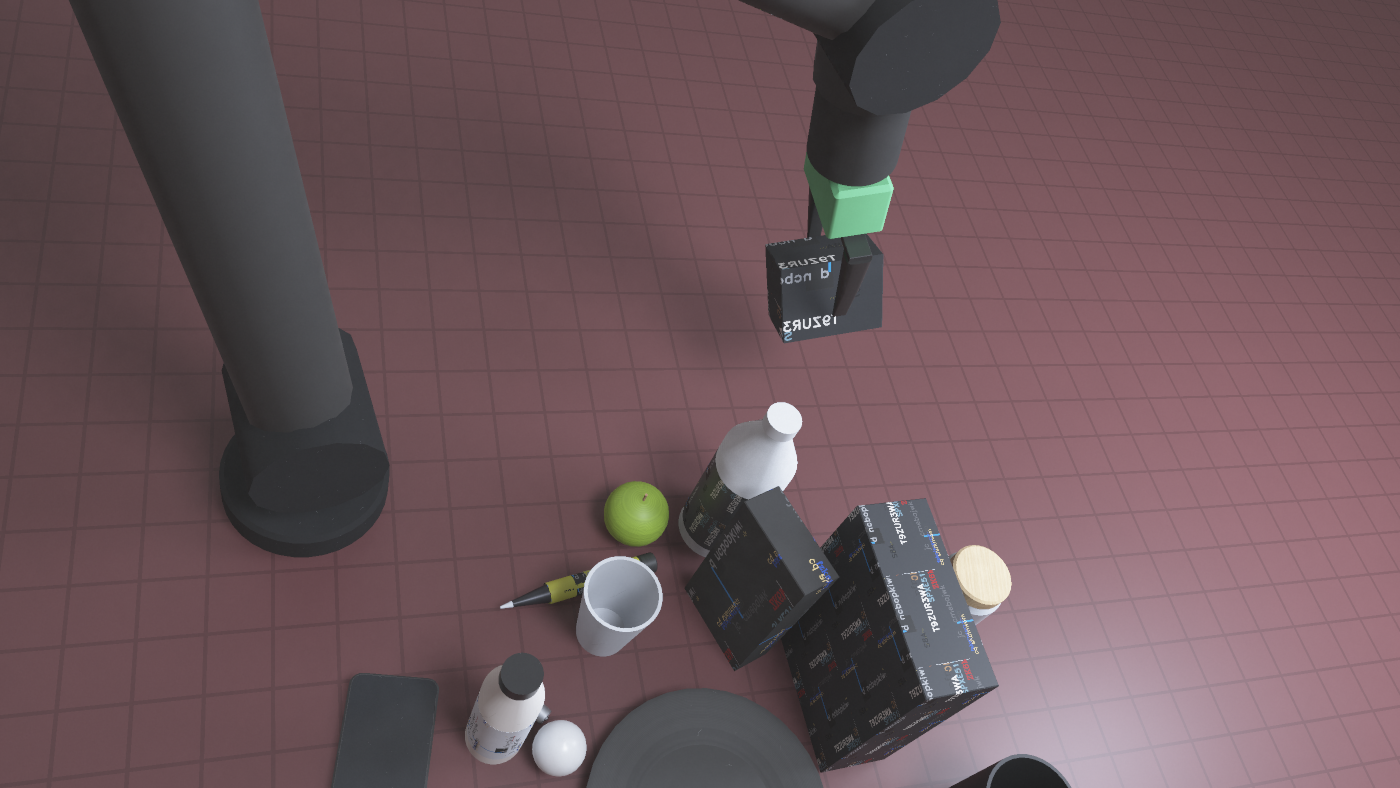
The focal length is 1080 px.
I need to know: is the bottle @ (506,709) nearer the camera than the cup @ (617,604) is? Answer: Yes
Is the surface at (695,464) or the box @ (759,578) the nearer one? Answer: The box @ (759,578)
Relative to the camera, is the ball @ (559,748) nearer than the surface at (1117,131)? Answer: Yes
